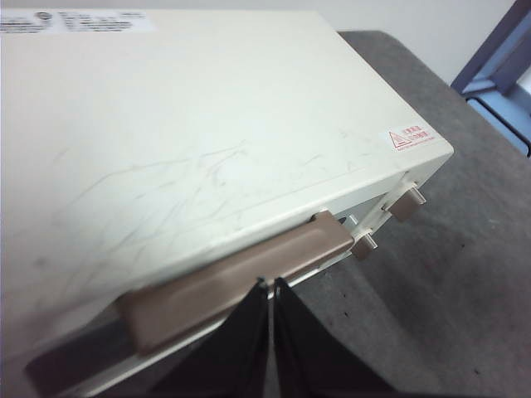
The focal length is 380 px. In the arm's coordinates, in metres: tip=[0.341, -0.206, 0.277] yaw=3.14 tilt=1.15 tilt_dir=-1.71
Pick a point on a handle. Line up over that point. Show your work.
Handle: pixel (224, 287)
Going straight down, the gripper lands at: (244, 328)
Offset right in the image ≈ -0.009 m
Offset up in the image ≈ 0.026 m
Image right, in the arm's axes = (cos(yaw), sin(yaw)) = (cos(3.14), sin(3.14)) = (-1.000, 0.002)
Image up, in the arm's axes = (-sin(yaw), cos(yaw)) = (-0.002, -1.000)
Move = offset right × image right + offset up × image up = -0.009 × (-1.000, 0.002) + 0.026 × (-0.002, -1.000) = (0.009, -0.026) m
Target = tip + move = (0.341, -0.206) + (0.009, -0.026) = (0.350, -0.232) m
Length of the move = √(0.009² + (-0.026)²) = 0.028 m
Lined up before the move (within 0.02 m)? 0.028 ≥ 0.02, so no
